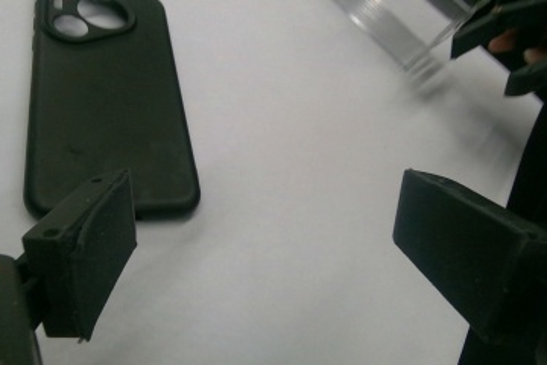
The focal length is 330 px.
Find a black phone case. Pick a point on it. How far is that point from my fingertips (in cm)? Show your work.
Where the fingertips would meet: pixel (260, 188), depth ≈ 11.2 cm
Black phone case: pixel (108, 117), depth ≈ 16.7 cm
Forward = object depth - fingertip depth = 16.7 - 11.2 = 5.5 cm
Right of the fingertips ≈ -7.2 cm
Down from the fingertips ≈ -3.5 cm
Straight-line distance = √(forward² + right² + down²) = √(5.5² + (-7.2)² + (-3.5)²) = 9.7 cm
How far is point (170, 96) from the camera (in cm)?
18.9
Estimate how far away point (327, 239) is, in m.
0.20
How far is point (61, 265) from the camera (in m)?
0.07
